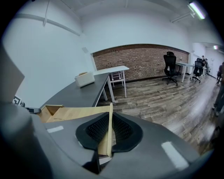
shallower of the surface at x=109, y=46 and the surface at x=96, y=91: the surface at x=96, y=91
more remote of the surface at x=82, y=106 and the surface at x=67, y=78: the surface at x=67, y=78
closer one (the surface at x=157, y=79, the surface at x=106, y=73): the surface at x=106, y=73
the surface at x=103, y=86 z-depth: 50.1 centimeters
